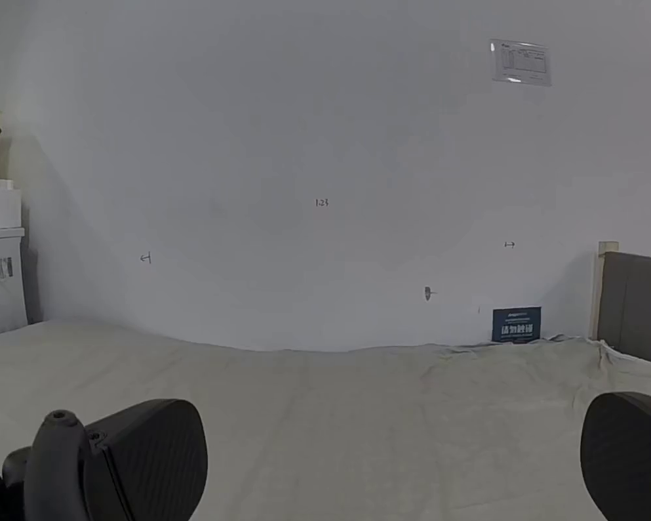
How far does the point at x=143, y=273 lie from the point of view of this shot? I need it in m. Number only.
1.283
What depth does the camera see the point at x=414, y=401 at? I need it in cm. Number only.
78.0
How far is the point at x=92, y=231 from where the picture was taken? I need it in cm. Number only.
130.0
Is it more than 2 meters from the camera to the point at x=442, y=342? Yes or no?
no
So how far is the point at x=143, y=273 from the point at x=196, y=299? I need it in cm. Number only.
23.1
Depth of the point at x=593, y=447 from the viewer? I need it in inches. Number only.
3.0
